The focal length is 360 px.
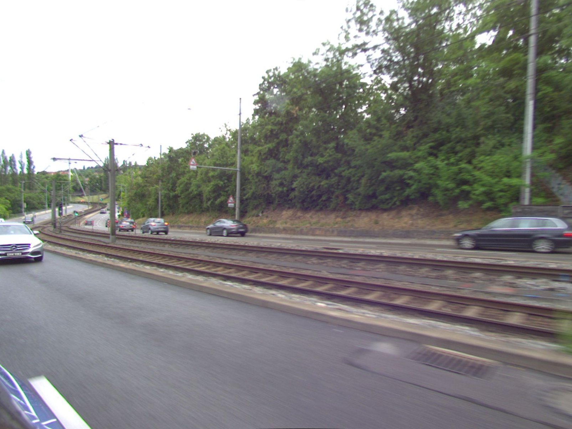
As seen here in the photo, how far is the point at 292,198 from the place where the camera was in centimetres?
3021

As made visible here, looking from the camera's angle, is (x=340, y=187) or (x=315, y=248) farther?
(x=340, y=187)

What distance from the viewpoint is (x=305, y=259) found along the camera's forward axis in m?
11.8

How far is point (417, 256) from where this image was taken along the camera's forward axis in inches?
460

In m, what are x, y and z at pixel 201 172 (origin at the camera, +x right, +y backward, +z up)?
(-9.65, -41.17, 4.62)

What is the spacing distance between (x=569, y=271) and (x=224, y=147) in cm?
3349

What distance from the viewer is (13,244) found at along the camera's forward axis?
13.7 meters

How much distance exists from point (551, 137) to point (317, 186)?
572 inches

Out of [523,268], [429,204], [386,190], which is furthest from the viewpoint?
[386,190]

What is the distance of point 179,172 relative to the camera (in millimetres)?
49885

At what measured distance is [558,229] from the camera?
498 inches

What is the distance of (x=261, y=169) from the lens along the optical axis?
106 ft

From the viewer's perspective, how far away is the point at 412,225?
20255 millimetres

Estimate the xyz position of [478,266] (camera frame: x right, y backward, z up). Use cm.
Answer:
(469, -850, -124)

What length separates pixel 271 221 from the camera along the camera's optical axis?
3022 centimetres

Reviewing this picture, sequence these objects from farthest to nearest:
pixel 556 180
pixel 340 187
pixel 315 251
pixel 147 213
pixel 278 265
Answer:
pixel 147 213
pixel 340 187
pixel 556 180
pixel 315 251
pixel 278 265

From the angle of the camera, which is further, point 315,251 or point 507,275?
point 315,251

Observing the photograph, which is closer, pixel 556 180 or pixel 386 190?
pixel 556 180

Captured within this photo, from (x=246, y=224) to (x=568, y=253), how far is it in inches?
799

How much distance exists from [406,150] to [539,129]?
21.5 ft

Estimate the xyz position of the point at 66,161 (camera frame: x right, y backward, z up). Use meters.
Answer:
(-13.49, -22.65, 3.15)

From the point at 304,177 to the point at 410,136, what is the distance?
8116mm

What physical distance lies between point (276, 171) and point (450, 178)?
52.0 ft
